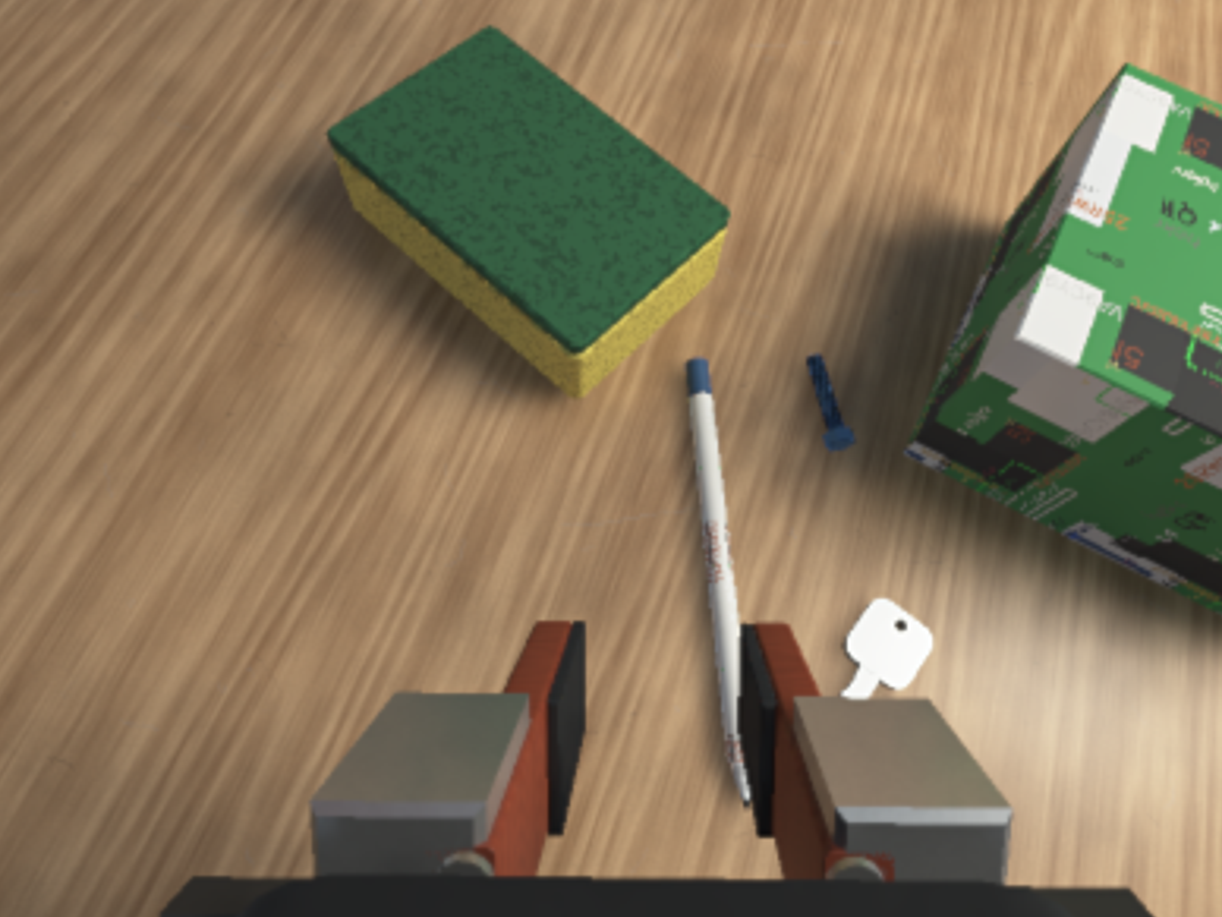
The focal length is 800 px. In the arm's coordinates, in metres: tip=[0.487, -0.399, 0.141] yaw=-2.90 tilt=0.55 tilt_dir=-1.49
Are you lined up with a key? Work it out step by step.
Key: at (883, 647)
Where the gripper would land: (628, 723)
Error right in the picture ≈ 0.077 m
Error up in the picture ≈ 0.023 m
Picture right, in the arm's axes = (cos(yaw), sin(yaw)) = (cos(-2.90), sin(-2.90)) = (-0.971, -0.239)
Picture up, in the arm's axes = (-sin(yaw), cos(yaw)) = (0.239, -0.971)
Move = error right * picture right + error up * picture up = 0.077 * (-0.971, -0.239) + 0.023 * (0.239, -0.971) = (-0.069, -0.041) m
Target = tip + move = (0.487, -0.399) + (-0.069, -0.041) = (0.418, -0.440) m
Length of the move = sqrt((-0.069)^2 + (-0.041)^2) = 0.080 m
Lined up (within 0.02 m)? 0.080 >= 0.02, so no
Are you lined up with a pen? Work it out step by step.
Pen: at (716, 559)
Where the gripper would land: (628, 723)
Error right in the picture ≈ 0.025 m
Error up in the picture ≈ 0.047 m
Picture right, in the arm's axes = (cos(yaw), sin(yaw)) = (cos(-2.90), sin(-2.90)) = (-0.971, -0.239)
Picture up, in the arm's axes = (-sin(yaw), cos(yaw)) = (0.239, -0.971)
Move = error right * picture right + error up * picture up = 0.025 * (-0.971, -0.239) + 0.047 * (0.239, -0.971) = (-0.013, -0.052) m
Target = tip + move = (0.487, -0.399) + (-0.013, -0.052) = (0.474, -0.451) m
Length of the move = sqrt((-0.013)^2 + (-0.052)^2) = 0.054 m
Lined up (within 0.02 m)? 0.054 >= 0.02, so no
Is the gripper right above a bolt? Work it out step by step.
Bolt: at (829, 408)
Where the gripper would land: (628, 723)
Error right in the picture ≈ 0.064 m
Error up in the picture ≈ 0.102 m
Picture right, in the arm's axes = (cos(yaw), sin(yaw)) = (cos(-2.90), sin(-2.90)) = (-0.971, -0.239)
Picture up, in the arm's axes = (-sin(yaw), cos(yaw)) = (0.239, -0.971)
Move = error right * picture right + error up * picture up = 0.064 * (-0.971, -0.239) + 0.102 * (0.239, -0.971) = (-0.038, -0.114) m
Target = tip + move = (0.487, -0.399) + (-0.038, -0.114) = (0.449, -0.513) m
Length of the move = sqrt((-0.038)^2 + (-0.114)^2) = 0.120 m
Lined up (within 0.02 m)? 0.120 >= 0.02, so no
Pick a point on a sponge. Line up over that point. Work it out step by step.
Sponge: at (530, 206)
Where the gripper would land: (628, 723)
Error right in the picture ≈ -0.037 m
Error up in the picture ≈ 0.151 m
Picture right, in the arm's axes = (cos(yaw), sin(yaw)) = (cos(-2.90), sin(-2.90)) = (-0.971, -0.239)
Picture up, in the arm's axes = (-sin(yaw), cos(yaw)) = (0.239, -0.971)
Move = error right * picture right + error up * picture up = -0.037 * (-0.971, -0.239) + 0.151 * (0.239, -0.971) = (0.072, -0.138) m
Target = tip + move = (0.487, -0.399) + (0.072, -0.138) = (0.559, -0.537) m
Length of the move = sqrt(0.072^2 + (-0.138)^2) = 0.156 m
Lined up before the move (within 0.02 m)? 0.156 >= 0.02, so no
